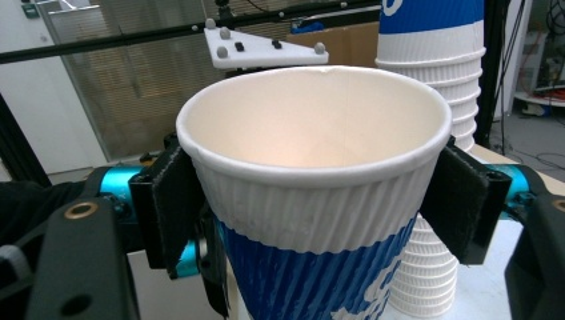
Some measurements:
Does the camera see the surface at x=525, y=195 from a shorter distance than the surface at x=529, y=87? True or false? True
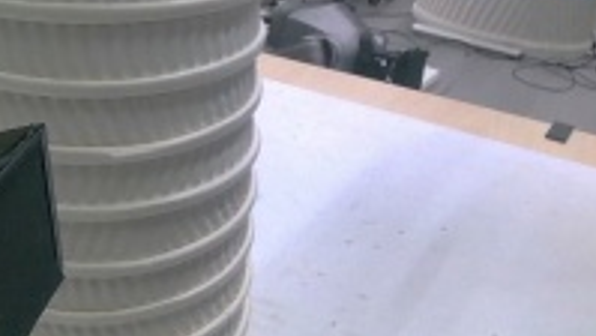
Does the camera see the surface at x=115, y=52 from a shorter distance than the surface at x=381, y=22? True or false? True
